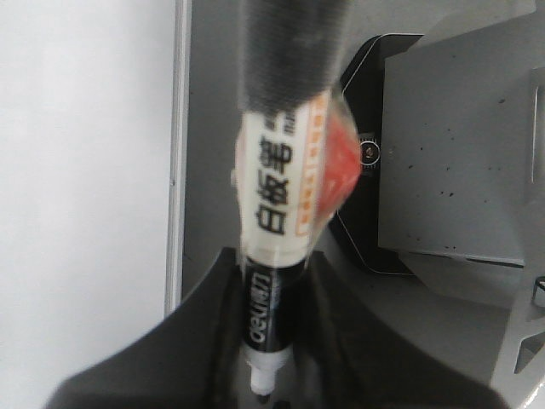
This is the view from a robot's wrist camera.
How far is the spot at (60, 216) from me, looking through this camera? 287 mm, roughly.
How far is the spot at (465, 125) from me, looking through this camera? 615 mm, roughly.
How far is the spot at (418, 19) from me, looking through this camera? 1105 mm, roughly.
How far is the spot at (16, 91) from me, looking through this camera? 258 mm, roughly.
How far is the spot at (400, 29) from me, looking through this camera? 1105 mm, roughly.
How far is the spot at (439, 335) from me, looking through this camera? 1078 mm, roughly.
